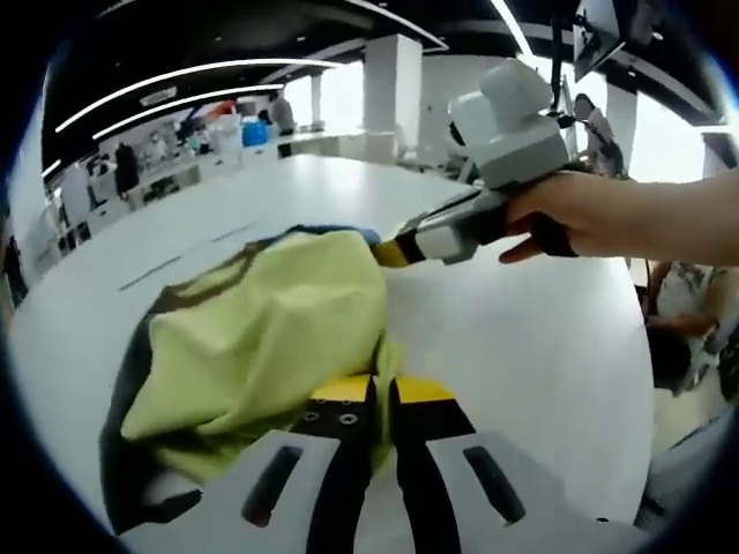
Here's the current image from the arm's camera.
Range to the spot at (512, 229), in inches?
About 6.2 in from the camera.
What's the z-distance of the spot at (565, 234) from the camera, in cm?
Roughly 12.9 cm.
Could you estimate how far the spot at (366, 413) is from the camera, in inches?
Depth: 3.0 in.
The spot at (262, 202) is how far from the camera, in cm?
Somewhere near 43.3 cm.
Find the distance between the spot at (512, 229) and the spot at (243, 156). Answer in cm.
Around 235.8 cm, point to point.
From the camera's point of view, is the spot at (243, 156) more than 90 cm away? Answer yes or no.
Yes.
